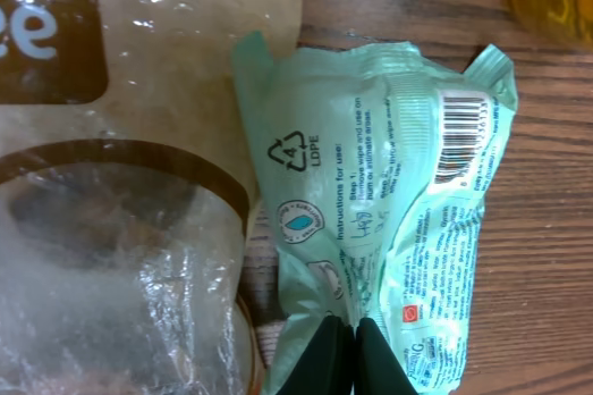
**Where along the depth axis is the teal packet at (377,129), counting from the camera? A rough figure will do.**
The teal packet at (377,129) appears at a camera distance of 3 in.

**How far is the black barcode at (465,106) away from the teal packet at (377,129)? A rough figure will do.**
The distance from the black barcode at (465,106) to the teal packet at (377,129) is 1 in.

